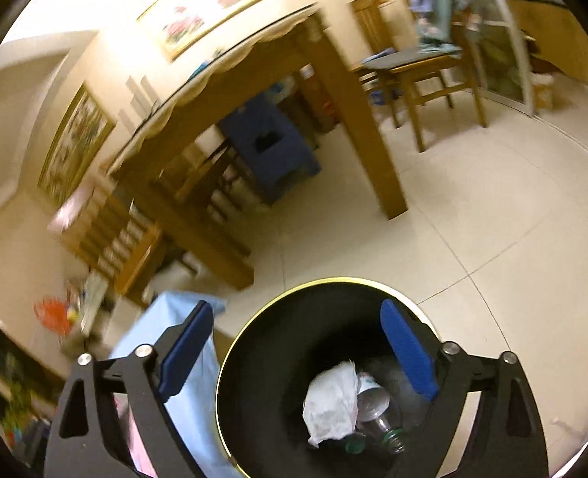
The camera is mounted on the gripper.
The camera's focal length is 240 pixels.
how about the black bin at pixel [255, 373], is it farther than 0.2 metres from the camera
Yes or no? Yes
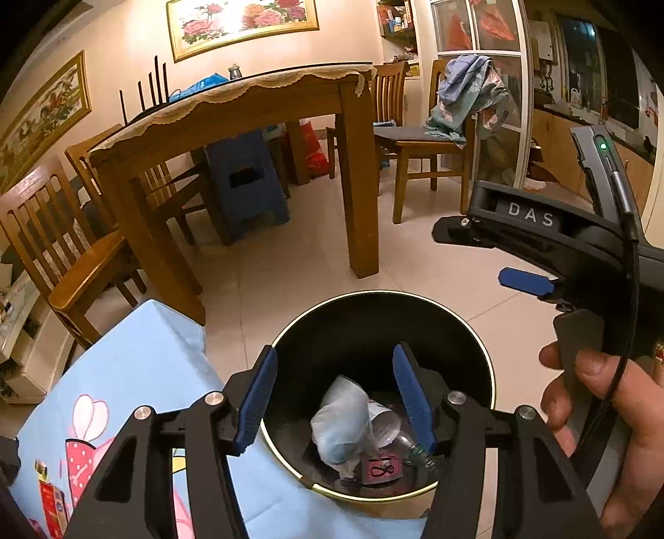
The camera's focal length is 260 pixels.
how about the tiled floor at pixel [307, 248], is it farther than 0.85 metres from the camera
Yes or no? Yes
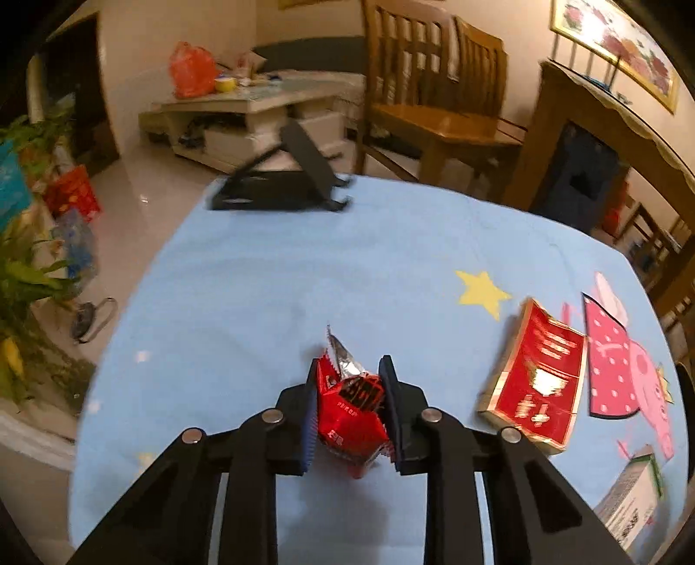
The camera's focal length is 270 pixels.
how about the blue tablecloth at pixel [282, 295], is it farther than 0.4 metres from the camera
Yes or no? No
